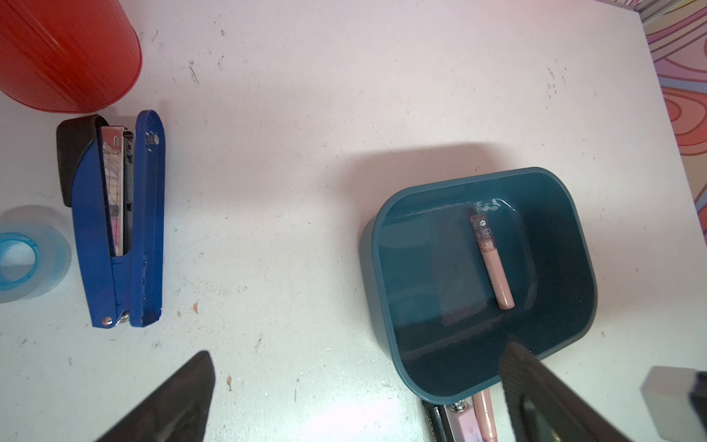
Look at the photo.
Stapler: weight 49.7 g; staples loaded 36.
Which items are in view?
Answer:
A blue stapler, a red container, a dark teal bin, pink tubes, a translucent light blue round object
I want to know how far the spot at (489, 347) is from the camera.
Answer:
0.294 meters
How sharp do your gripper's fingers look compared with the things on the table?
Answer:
The fingers are blurrier
whats closer to the camera the spot at (178, 410) or the red cup at (42, 38)
Answer:
the spot at (178, 410)
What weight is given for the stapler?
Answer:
49.7 g
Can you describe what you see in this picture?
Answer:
I'm looking down at a white tabletop with a blue stapler on the left, part of a red container above it, and a dark teal bin on the right holding a pale pink tube, with my dark gripper fingers at the bottom edge.
the depth at the spot at (161, 394)?
Answer:
0.076 meters
How far off is the spot at (226, 263) from whoever took this picture?
Answer:
0.241 meters
